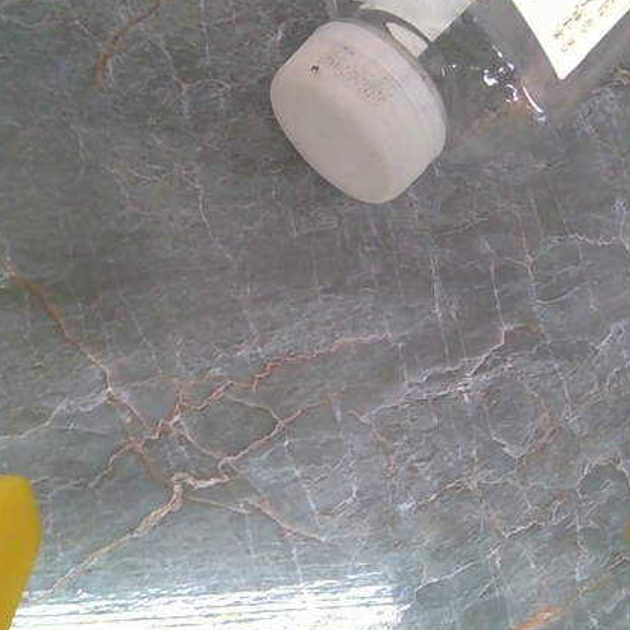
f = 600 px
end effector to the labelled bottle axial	7.0 centimeters.
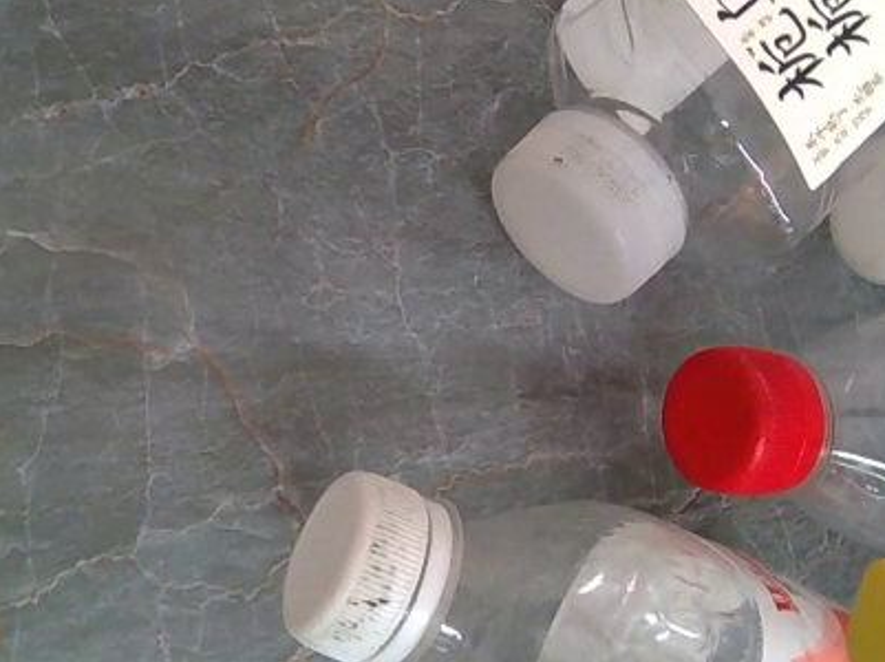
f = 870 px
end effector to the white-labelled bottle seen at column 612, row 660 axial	3.8 centimeters.
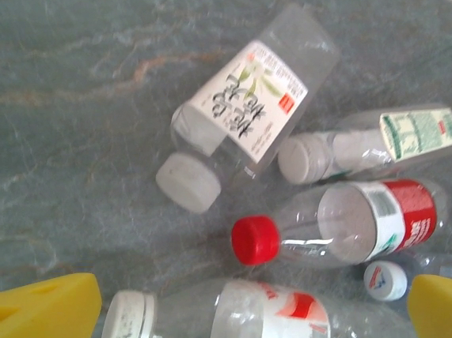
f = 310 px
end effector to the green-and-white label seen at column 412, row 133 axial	20.1 centimeters.
